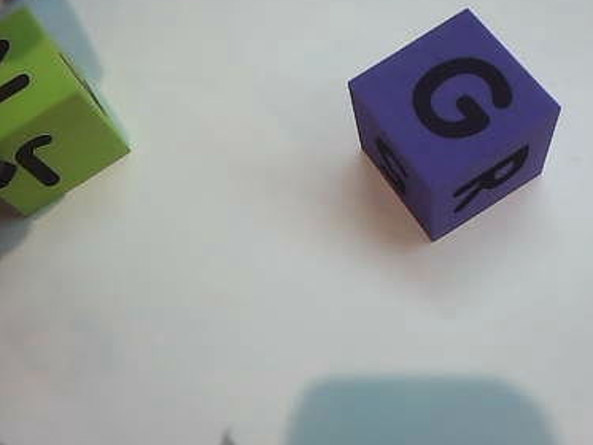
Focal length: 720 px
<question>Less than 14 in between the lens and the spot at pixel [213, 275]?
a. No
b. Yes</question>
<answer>b</answer>
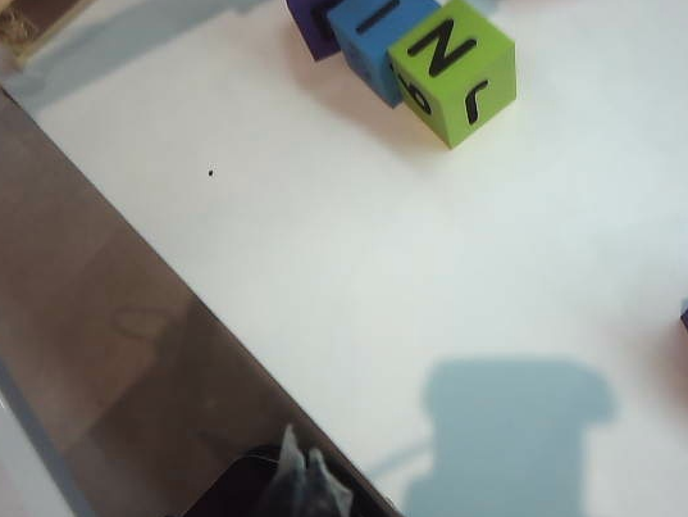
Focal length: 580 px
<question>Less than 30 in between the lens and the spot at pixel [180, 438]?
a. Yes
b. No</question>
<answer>b</answer>
